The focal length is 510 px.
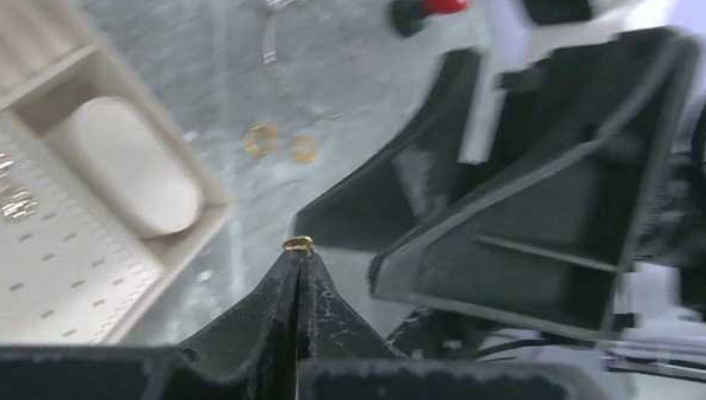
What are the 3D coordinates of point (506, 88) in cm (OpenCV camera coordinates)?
(6.9, -5.0, 23.5)

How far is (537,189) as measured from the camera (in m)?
0.164

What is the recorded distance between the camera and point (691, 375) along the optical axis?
2.341ft

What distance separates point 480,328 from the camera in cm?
52.6

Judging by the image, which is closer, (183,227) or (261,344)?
(261,344)

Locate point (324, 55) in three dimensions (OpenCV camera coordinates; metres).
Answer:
(-0.025, -0.127, 0.446)

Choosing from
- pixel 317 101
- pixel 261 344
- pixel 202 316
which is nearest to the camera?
pixel 261 344

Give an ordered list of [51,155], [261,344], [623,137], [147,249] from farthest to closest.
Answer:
[147,249]
[51,155]
[623,137]
[261,344]

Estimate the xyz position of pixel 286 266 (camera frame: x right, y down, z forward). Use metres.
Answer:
(-0.017, 0.017, 0.126)

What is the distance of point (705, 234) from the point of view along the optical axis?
0.215 m

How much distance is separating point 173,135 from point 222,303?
0.472ft

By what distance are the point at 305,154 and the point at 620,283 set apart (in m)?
0.284

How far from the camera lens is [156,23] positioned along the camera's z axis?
33.5 cm

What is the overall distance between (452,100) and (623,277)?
10.1 cm

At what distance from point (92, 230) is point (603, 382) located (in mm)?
779

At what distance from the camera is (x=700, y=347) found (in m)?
0.723

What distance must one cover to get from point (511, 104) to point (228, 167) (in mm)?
208

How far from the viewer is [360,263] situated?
0.441m

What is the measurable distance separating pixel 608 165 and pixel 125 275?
0.199 m

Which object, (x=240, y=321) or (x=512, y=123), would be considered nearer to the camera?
(x=240, y=321)

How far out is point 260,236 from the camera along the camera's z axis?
14.69 inches

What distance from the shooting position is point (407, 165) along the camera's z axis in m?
0.222
